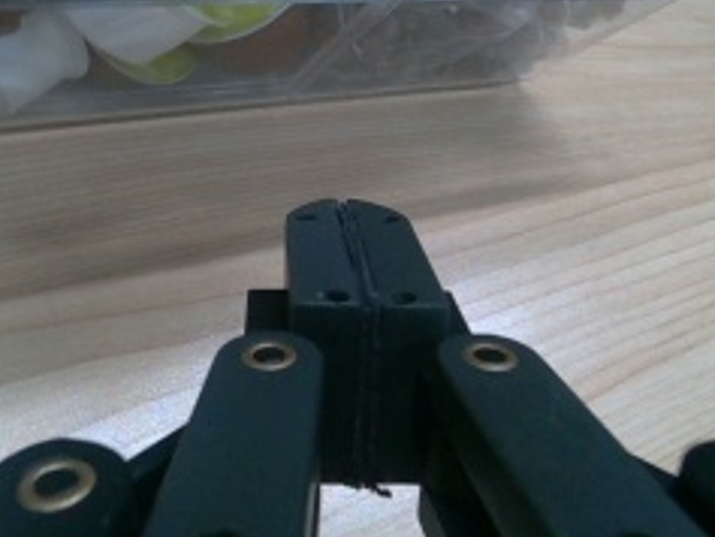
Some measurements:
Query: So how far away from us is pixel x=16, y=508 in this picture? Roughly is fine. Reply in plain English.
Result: From where the picture was taken, pixel x=16, y=508 is about 54mm away.
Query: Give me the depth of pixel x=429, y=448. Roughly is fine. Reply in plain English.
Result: Pixel x=429, y=448 is at a depth of 84mm.
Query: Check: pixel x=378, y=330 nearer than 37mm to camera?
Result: Nope.
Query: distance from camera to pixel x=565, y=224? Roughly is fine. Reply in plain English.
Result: The estimated depth of pixel x=565, y=224 from the camera is 264mm.
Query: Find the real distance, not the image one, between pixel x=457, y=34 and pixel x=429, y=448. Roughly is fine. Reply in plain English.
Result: The Euclidean distance from pixel x=457, y=34 to pixel x=429, y=448 measures 181mm.
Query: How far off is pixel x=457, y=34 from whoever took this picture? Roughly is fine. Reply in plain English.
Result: The range from the camera to pixel x=457, y=34 is 230mm.
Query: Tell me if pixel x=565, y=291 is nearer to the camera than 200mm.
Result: Nope.
